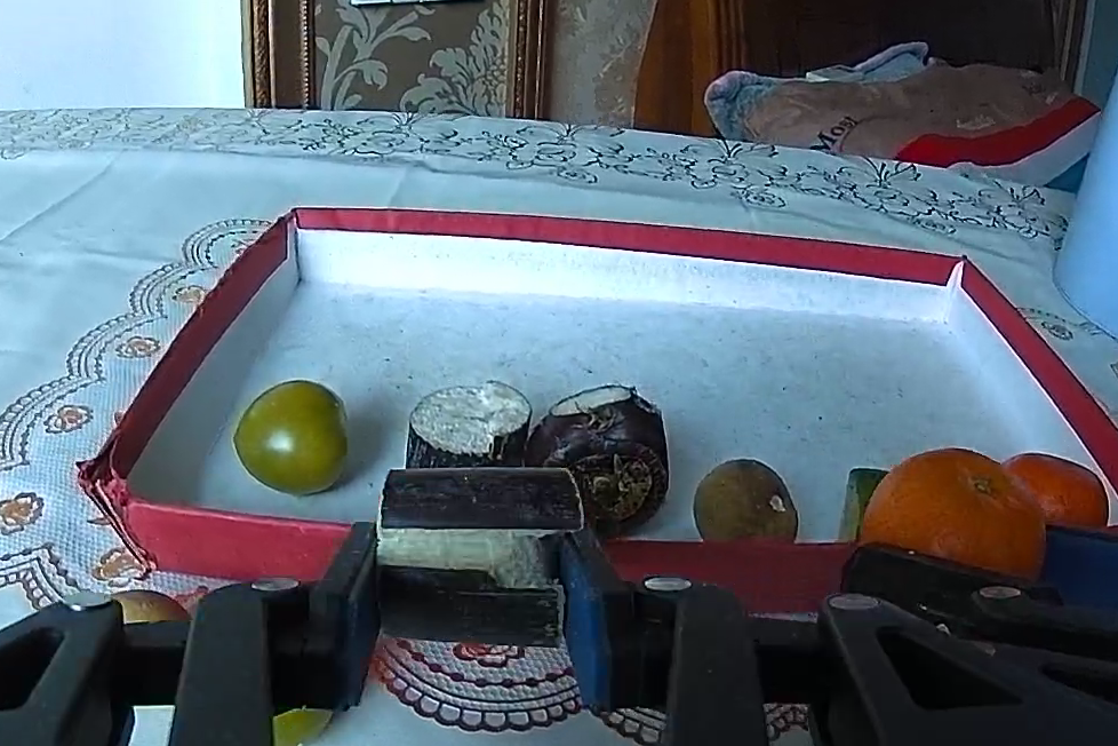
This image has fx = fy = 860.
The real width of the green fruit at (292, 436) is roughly 3.4 cm.
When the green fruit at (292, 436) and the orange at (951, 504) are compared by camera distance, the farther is the green fruit.
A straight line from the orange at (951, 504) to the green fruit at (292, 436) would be 17.4 cm long.
